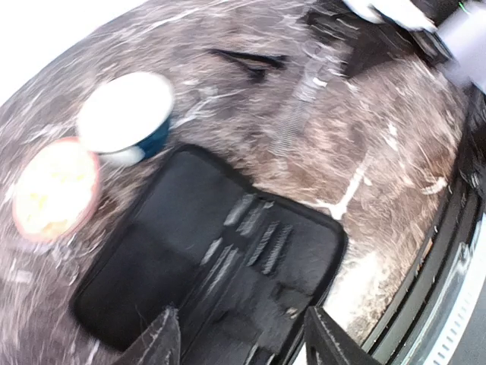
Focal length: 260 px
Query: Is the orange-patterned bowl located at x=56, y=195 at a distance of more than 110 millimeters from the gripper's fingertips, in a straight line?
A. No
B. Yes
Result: B
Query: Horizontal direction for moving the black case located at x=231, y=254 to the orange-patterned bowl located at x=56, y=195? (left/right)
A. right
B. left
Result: B
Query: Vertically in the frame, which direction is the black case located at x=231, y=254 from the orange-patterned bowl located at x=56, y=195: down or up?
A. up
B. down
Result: B
